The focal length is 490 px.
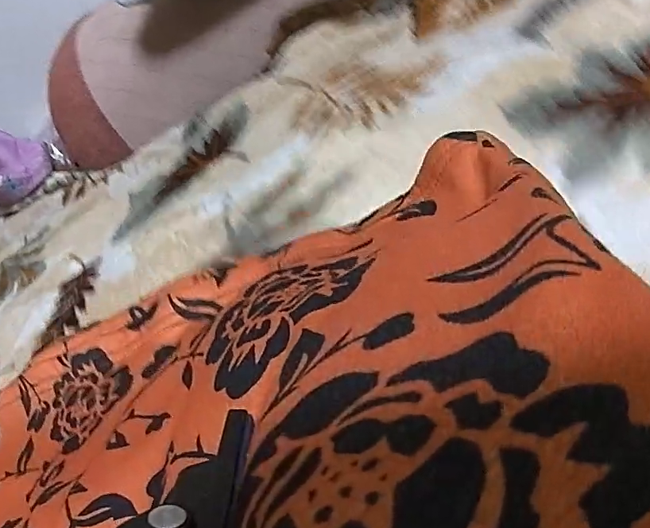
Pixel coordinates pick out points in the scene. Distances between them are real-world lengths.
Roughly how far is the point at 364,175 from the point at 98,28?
1.580 ft

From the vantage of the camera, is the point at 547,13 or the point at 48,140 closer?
the point at 547,13

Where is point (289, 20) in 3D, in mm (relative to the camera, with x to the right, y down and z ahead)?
(-35, -274, 498)

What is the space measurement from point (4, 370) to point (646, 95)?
1.799 ft

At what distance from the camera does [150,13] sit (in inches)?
20.36

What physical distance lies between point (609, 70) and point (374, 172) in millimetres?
177

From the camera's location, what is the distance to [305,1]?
0.49 m

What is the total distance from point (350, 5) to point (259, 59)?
0.404 ft

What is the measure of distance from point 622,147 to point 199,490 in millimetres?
253

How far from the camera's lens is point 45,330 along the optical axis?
384 millimetres

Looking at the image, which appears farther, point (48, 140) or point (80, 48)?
point (48, 140)

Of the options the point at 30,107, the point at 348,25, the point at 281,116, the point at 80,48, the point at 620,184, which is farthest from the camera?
the point at 30,107

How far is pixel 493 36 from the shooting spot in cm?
36.4

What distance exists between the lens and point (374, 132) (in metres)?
0.34

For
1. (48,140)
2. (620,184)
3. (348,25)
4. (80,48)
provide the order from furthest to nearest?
(48,140) → (80,48) → (348,25) → (620,184)

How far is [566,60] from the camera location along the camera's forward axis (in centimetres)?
28.5

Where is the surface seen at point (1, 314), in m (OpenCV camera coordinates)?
(-0.356, 0.052, 0.452)

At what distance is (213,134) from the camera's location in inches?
18.04

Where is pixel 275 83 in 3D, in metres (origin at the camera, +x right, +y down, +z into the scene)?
(-0.048, -0.184, 0.473)

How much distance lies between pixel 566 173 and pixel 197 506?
0.23 metres

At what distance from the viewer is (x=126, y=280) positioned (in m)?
0.36

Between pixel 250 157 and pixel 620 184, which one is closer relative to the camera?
pixel 620 184

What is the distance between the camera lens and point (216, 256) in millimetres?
333
